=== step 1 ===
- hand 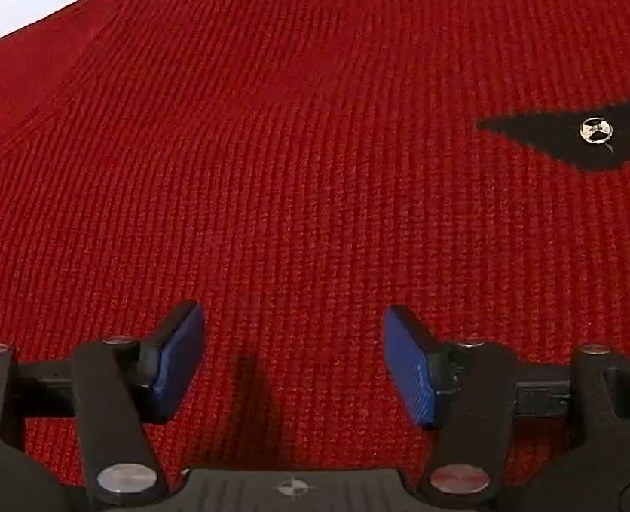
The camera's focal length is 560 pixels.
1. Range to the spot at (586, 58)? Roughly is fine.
20 centimeters
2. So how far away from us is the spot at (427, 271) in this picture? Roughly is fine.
17 centimeters
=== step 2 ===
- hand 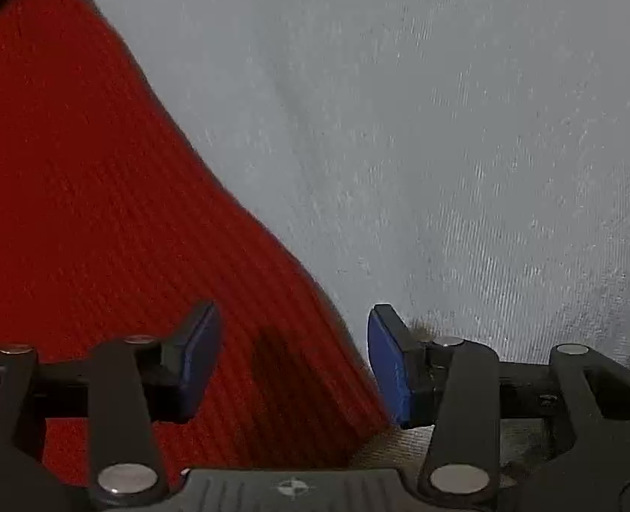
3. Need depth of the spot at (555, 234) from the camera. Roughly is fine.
20 centimeters
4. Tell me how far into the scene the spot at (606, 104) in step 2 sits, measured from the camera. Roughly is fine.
21 centimeters
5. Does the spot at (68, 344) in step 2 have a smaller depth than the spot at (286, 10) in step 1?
Yes
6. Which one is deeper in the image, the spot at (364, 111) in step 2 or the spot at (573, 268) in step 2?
The spot at (364, 111) in step 2
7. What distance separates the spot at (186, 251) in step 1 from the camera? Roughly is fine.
20 centimeters
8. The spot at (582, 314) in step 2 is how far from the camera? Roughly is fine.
18 centimeters
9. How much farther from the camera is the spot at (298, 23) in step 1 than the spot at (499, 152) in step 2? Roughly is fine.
4 centimeters
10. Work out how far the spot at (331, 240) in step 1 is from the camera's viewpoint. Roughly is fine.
19 centimeters
